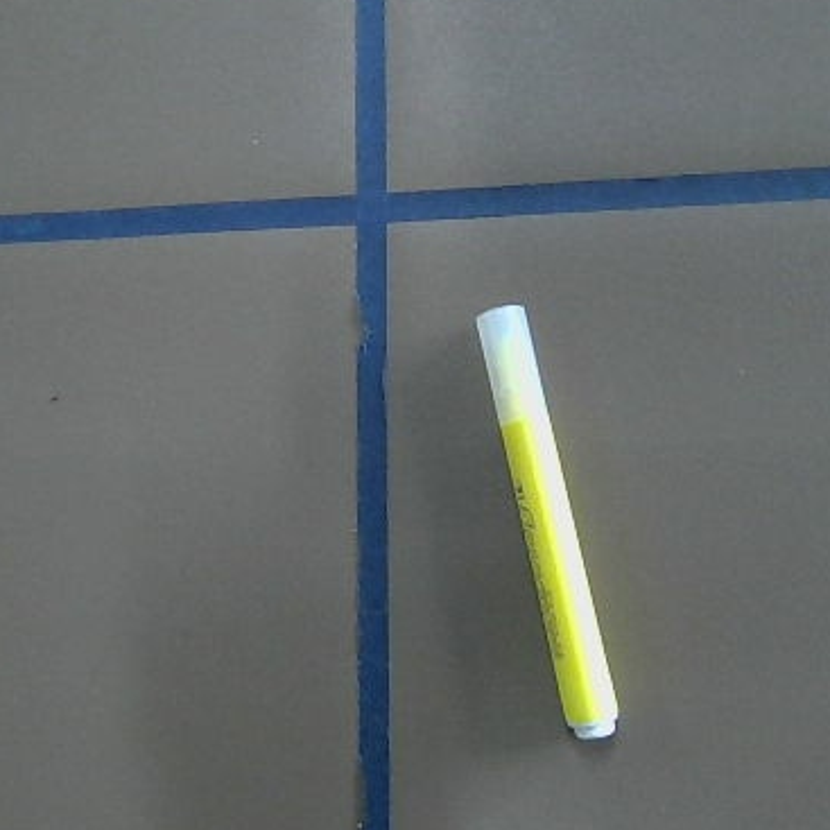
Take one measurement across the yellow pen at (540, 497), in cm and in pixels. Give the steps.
Physical span: about 13.4 cm
Edges: (496, 308), (598, 739)
Span in the image = sqrt((598 - 496)^2 + (739 - 308)^2) = 443 px
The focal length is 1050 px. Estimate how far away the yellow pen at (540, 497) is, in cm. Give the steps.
Distance = focal length * physical span / span in the image = 1050 * 13.4 / 443 = 31.8 cm
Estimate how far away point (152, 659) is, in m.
0.344
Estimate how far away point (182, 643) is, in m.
0.343
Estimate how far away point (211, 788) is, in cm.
33.7
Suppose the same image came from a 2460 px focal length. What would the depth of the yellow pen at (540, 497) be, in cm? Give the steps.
Distance = focal length * physical span / span in the image = 2460 * 13.4 / 443 = 74.4 cm
